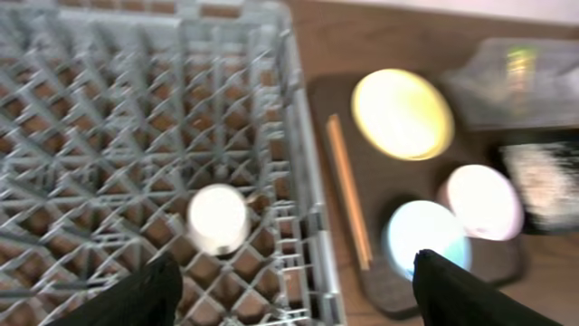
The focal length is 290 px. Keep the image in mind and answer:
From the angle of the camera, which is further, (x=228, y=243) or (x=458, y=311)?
(x=228, y=243)

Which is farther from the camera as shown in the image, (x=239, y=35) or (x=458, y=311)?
(x=239, y=35)

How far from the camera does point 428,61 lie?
2.012ft

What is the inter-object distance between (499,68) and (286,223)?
504 mm

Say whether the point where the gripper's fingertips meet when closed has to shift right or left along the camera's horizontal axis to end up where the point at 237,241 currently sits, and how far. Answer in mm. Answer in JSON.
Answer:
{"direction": "left", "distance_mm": 60}

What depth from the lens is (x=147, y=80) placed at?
0.445 metres

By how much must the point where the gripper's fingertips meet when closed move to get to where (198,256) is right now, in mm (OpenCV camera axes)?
(-114, 82, 268)

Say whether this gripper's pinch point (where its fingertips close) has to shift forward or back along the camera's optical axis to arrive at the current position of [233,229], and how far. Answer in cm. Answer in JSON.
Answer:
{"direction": "forward", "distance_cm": 20.7}

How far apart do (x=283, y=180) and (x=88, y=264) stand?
0.260 meters

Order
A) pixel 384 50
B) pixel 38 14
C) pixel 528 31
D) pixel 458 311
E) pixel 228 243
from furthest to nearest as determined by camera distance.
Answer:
pixel 528 31 → pixel 384 50 → pixel 38 14 → pixel 228 243 → pixel 458 311

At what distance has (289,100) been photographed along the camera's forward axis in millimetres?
426

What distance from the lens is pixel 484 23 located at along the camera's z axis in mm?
709

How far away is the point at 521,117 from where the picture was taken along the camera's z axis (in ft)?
1.939

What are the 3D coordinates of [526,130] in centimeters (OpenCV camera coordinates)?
(46.4, -6.4, 57.5)

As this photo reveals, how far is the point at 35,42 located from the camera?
0.420 metres

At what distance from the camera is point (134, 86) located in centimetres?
42.8

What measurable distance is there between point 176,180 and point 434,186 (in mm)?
412

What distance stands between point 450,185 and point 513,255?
0.549 ft

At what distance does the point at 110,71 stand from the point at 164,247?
0.906 feet

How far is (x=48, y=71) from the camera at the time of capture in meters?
0.399

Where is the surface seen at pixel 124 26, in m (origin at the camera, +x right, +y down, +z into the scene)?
(-0.250, -0.204, 0.435)

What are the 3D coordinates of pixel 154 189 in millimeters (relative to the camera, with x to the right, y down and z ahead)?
(-182, 35, 388)

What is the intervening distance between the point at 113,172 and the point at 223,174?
0.140 metres

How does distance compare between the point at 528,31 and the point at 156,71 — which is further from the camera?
the point at 528,31

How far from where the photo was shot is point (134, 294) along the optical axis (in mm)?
69

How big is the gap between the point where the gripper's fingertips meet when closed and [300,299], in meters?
0.316

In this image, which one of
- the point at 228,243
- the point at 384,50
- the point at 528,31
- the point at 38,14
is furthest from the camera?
the point at 528,31
